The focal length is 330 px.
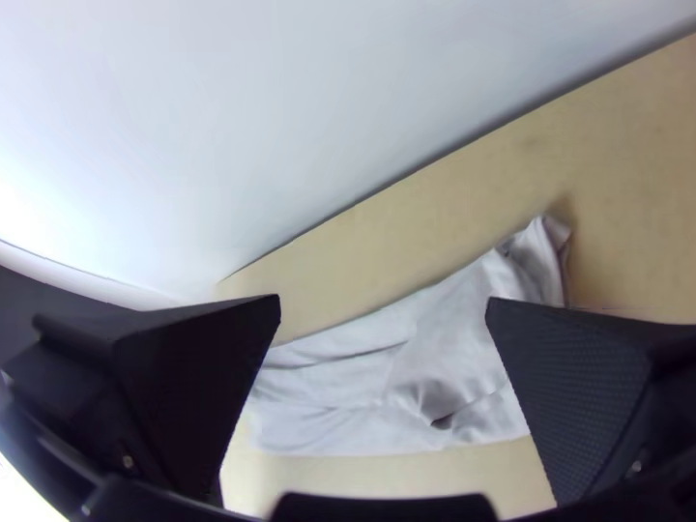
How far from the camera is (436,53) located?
0.28m

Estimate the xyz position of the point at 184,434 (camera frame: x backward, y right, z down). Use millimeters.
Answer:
(-61, -38, 40)

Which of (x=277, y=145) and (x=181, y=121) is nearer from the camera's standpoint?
(x=181, y=121)

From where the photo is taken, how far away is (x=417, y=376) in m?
0.36

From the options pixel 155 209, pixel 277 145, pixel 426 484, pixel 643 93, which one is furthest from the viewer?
pixel 155 209

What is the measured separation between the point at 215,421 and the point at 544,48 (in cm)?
40.5

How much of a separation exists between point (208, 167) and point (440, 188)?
1.090 ft

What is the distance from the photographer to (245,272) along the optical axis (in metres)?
0.80

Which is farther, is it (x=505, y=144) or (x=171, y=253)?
(x=171, y=253)

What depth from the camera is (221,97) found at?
0.33 m

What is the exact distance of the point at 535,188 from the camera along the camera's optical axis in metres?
0.29

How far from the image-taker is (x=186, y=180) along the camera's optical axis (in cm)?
47.4

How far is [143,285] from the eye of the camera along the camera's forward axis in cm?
104.1

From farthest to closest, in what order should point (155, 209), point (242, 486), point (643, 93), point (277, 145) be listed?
point (242, 486)
point (155, 209)
point (277, 145)
point (643, 93)

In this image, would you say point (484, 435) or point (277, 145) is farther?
point (277, 145)

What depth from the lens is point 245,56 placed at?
0.28 meters

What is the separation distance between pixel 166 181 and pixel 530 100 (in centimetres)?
54.2

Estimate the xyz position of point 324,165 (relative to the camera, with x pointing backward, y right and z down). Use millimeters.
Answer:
(-465, -36, -136)

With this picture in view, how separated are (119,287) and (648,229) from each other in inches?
58.22

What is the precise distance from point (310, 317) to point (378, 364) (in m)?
0.17

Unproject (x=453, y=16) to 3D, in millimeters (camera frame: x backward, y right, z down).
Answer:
(-239, 95, -229)

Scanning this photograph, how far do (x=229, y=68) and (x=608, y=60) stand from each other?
43.8 cm

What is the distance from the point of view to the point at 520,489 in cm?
23.7
